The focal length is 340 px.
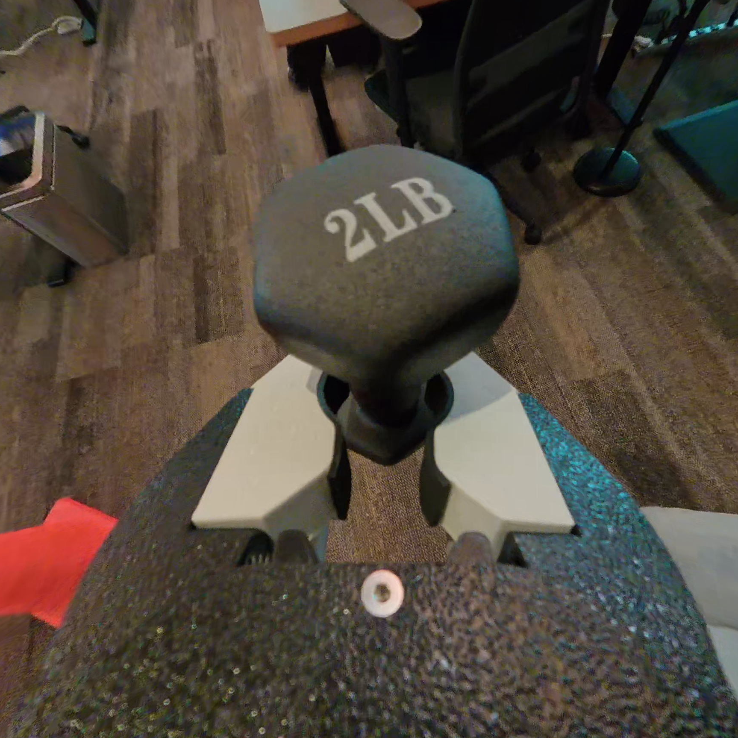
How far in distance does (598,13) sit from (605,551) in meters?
1.29

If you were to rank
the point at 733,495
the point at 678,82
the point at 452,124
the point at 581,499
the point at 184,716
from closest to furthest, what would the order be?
the point at 184,716 → the point at 581,499 → the point at 452,124 → the point at 733,495 → the point at 678,82

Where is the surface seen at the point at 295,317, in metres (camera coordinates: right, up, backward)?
(-0.013, 0.010, -0.064)

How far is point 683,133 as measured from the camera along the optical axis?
1322 millimetres

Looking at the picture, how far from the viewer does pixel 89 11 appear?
220.3 cm

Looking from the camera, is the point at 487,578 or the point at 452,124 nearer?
the point at 487,578

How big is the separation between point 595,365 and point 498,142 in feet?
2.47

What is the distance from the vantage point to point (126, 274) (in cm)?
151.5

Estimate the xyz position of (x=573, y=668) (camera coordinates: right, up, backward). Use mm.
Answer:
(26, -38, -43)

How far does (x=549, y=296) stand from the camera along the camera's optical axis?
120.2cm

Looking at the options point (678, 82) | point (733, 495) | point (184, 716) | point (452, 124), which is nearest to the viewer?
point (184, 716)

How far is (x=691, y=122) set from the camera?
133.6cm

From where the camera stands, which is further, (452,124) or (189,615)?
(452,124)

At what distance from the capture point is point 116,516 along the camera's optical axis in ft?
3.85

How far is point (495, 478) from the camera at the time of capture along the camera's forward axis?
0.233 ft

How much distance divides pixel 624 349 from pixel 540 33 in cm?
91.6

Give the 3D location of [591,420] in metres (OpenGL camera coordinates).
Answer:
(0.697, -0.157, -1.048)

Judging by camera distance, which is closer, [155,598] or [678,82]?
[155,598]

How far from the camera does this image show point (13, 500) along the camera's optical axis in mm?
1244

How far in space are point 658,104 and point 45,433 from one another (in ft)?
9.24

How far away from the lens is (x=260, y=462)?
0.08 meters

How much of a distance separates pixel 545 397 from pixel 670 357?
0.43m

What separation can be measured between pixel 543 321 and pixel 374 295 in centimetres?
128.3
